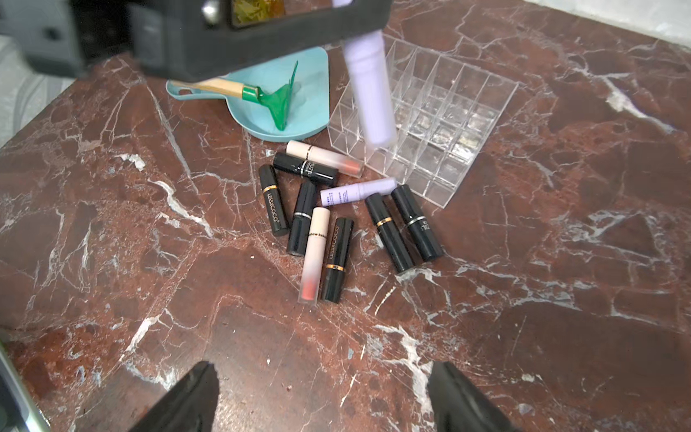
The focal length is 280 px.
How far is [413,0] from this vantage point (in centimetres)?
41.1

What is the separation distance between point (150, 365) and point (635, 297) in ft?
1.48

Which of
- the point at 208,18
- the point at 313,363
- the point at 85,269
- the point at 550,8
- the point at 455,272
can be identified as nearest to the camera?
the point at 208,18

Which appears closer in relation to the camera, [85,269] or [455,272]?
[455,272]

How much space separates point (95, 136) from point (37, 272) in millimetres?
184

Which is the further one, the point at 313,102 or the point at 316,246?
the point at 313,102

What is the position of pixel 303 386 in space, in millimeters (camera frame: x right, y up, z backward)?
(-39, -144, -251)

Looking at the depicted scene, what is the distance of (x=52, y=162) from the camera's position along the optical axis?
0.36 m

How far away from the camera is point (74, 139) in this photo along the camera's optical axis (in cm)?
37.2

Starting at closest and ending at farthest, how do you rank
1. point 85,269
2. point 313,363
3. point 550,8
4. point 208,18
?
point 208,18 → point 313,363 → point 85,269 → point 550,8

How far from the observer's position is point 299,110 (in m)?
0.35

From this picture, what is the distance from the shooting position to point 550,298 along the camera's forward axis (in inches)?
10.45

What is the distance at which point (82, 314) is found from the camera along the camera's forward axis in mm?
284

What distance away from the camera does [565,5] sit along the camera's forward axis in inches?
15.57

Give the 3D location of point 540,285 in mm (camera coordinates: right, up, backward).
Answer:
(176, -59, -270)

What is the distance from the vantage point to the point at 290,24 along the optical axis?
90mm

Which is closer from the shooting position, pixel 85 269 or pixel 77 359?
pixel 77 359

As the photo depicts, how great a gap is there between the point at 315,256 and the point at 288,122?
172 mm

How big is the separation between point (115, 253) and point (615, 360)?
49.9cm

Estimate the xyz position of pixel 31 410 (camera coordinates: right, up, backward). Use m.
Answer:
(-0.316, -0.183, -0.253)

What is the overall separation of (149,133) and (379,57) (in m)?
0.38

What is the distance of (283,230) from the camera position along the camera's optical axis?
290 millimetres

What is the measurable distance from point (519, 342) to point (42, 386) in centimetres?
46.8
